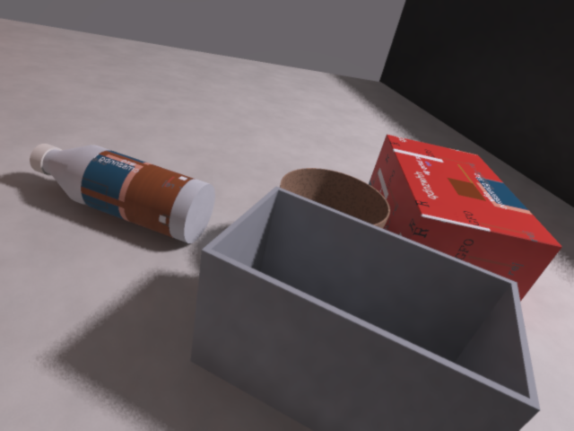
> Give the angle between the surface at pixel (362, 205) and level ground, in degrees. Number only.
84
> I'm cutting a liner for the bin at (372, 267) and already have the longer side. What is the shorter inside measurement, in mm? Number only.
89
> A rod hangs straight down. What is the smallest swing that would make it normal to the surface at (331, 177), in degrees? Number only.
88
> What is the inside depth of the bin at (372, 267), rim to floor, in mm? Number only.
96
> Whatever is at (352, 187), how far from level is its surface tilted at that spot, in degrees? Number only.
88
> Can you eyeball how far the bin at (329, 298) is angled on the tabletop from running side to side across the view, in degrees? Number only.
24
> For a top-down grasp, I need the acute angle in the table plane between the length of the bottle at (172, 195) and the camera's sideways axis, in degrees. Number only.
17
